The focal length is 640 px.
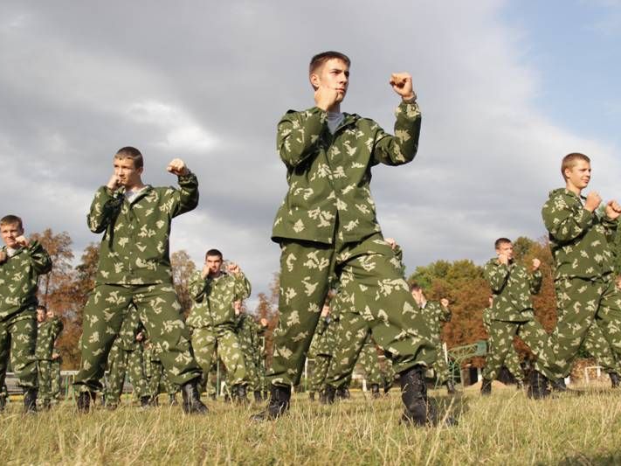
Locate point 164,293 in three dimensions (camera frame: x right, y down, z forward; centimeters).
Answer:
(-148, 61, 653)

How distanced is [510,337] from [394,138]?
7.27m

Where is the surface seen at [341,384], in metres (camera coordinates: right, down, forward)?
(0.43, 2.05, 8.72)

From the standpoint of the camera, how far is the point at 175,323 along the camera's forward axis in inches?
253

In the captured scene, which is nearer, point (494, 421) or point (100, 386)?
point (494, 421)

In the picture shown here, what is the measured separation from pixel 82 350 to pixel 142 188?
1786mm

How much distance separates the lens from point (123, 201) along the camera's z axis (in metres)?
6.78

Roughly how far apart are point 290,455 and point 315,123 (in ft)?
8.02

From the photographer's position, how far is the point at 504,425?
4.02 meters

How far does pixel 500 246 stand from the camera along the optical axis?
11627 mm

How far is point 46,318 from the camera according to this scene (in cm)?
1578

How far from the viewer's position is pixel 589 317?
7180mm

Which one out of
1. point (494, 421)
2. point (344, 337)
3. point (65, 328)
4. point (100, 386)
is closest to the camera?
point (494, 421)

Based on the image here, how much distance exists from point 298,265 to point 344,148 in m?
0.99

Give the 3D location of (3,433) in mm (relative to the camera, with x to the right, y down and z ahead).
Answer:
(-1817, 1185, 3810)

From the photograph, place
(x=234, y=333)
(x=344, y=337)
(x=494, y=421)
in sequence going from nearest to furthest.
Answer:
(x=494, y=421) → (x=344, y=337) → (x=234, y=333)

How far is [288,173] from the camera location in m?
5.02

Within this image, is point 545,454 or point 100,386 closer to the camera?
point 545,454

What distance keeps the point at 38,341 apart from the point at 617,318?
44.4ft

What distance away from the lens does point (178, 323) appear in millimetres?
6458

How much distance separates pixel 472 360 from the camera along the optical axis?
1774 inches

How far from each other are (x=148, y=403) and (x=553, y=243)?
7.44 metres

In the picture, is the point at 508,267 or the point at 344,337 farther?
the point at 508,267
